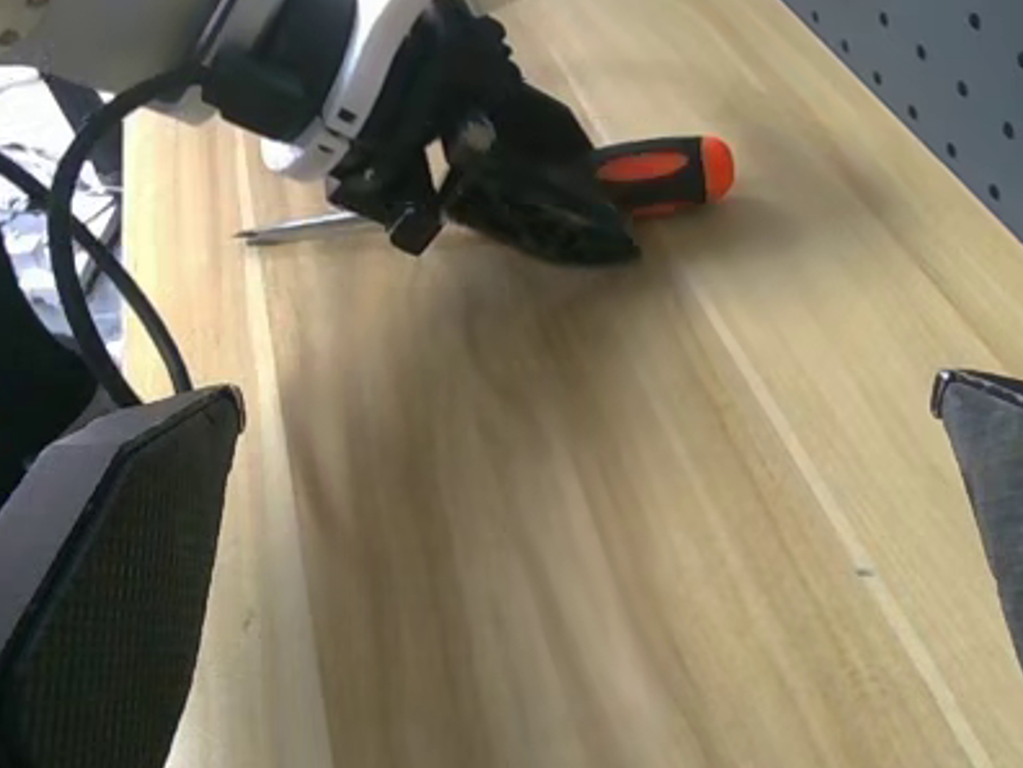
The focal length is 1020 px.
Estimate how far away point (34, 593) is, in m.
0.066
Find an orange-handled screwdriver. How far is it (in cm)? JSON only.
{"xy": [649, 174], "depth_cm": 34.4}
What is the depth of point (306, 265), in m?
0.375
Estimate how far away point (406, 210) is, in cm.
31.5
